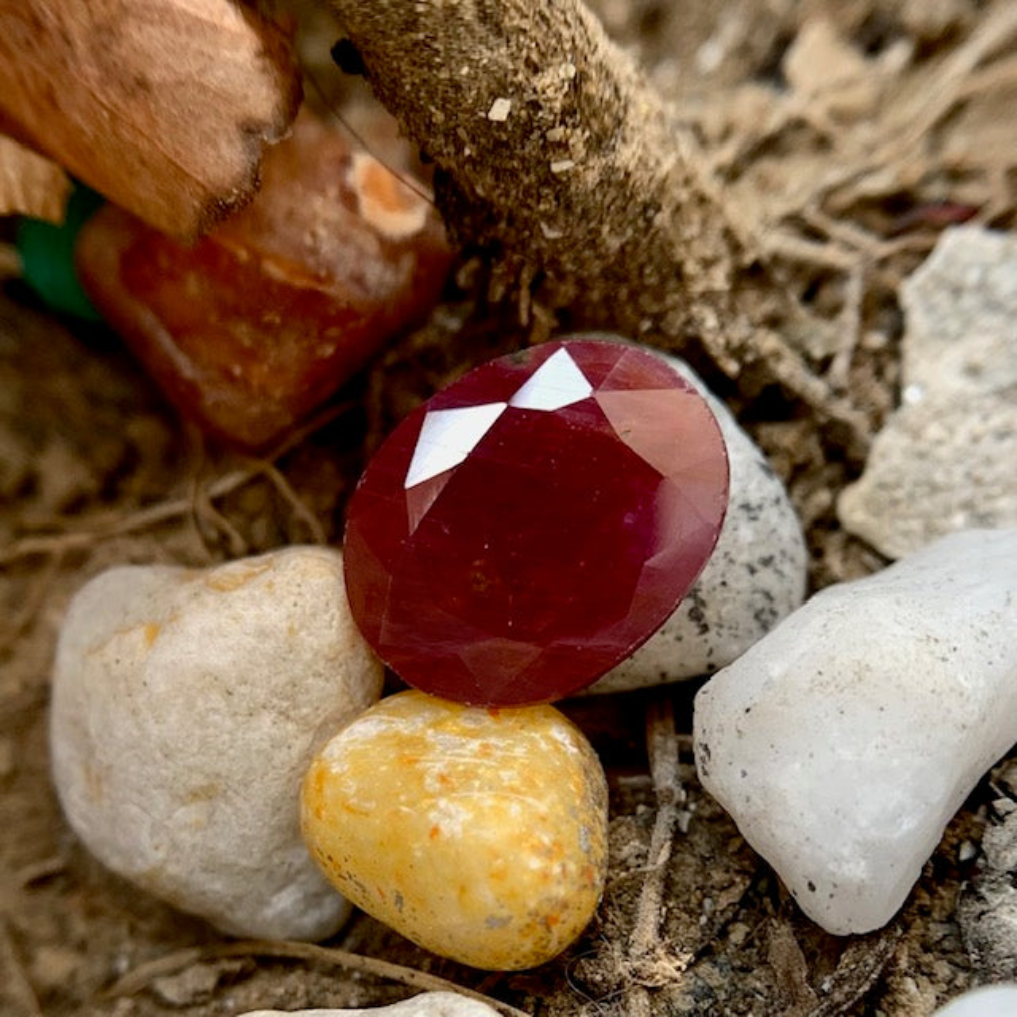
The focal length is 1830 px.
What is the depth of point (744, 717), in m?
0.061
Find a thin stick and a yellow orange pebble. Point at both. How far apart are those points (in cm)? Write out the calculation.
Thin stick: at (661, 827), depth ≈ 6.5 cm
Yellow orange pebble: at (464, 825), depth ≈ 5.9 cm
Offset in the image plane ≈ 0.7 cm
Depth offset = 6.5 - 5.9 = 0.6 cm
Distance = sqrt(offset in the image plane^2 + depth offset^2) = sqrt(0.7^2 + 0.6^2) = 0.9 cm
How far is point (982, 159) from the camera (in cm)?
7.9
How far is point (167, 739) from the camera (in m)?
0.066
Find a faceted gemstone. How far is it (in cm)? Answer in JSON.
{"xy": [536, 523], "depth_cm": 6.2}
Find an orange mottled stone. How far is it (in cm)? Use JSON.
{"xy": [270, 288], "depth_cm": 6.9}
